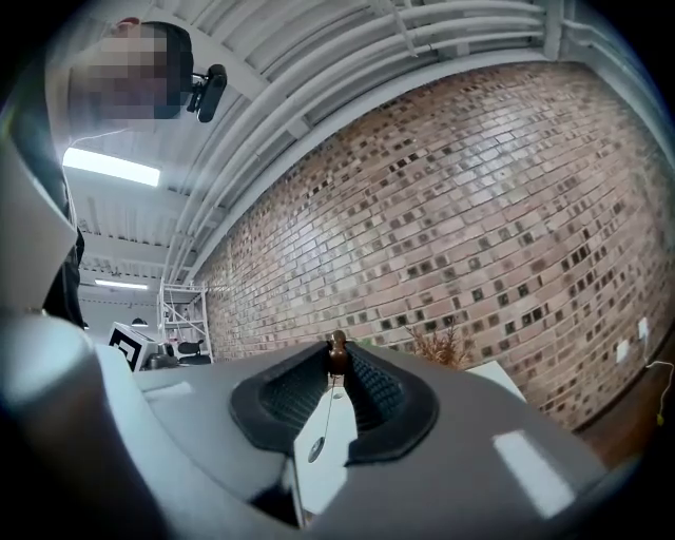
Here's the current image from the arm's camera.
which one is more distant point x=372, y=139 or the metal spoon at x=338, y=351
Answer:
point x=372, y=139
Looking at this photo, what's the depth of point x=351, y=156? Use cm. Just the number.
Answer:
89.3
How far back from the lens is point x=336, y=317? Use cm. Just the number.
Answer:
81.3
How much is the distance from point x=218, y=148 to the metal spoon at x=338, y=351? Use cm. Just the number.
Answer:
163.5
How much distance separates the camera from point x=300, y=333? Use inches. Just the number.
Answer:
36.3
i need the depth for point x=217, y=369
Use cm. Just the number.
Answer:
5.3
